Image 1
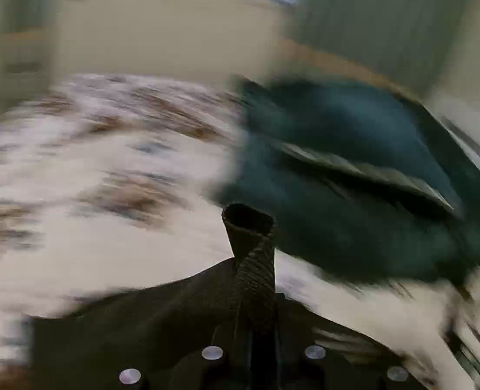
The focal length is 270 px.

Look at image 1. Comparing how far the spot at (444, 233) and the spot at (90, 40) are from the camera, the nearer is the spot at (444, 233).
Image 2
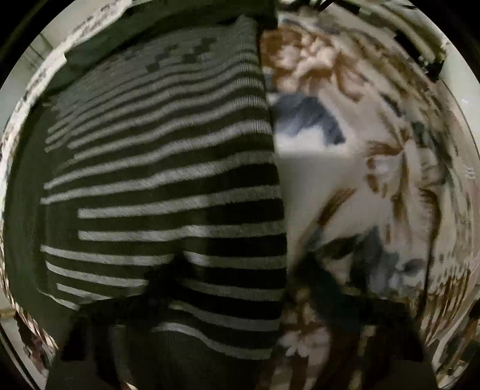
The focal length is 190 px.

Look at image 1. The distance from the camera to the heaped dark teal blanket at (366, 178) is forty centimetres.
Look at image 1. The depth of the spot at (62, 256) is thirty-five centimetres.
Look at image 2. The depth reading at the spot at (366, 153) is nine centimetres.
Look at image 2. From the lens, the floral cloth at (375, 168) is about eight centimetres away.
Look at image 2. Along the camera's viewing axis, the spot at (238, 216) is nine centimetres out.
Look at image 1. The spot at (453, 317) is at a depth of forty centimetres.
